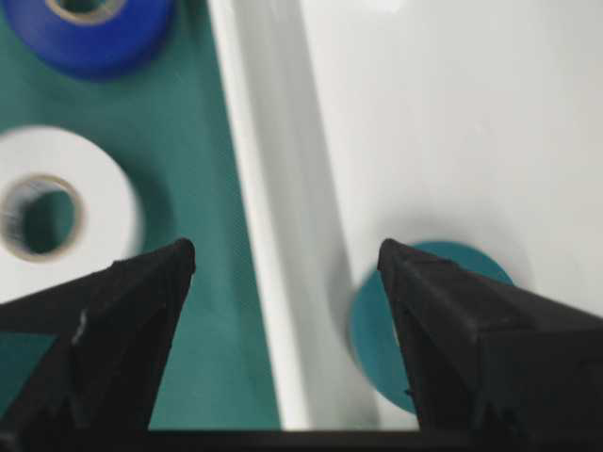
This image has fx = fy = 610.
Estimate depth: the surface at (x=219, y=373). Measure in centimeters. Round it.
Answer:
27
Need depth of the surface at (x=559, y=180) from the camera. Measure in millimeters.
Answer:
280
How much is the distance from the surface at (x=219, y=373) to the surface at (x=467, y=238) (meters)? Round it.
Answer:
0.13
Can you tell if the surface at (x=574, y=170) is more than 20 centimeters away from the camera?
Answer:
yes
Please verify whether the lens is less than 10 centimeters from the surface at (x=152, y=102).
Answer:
no
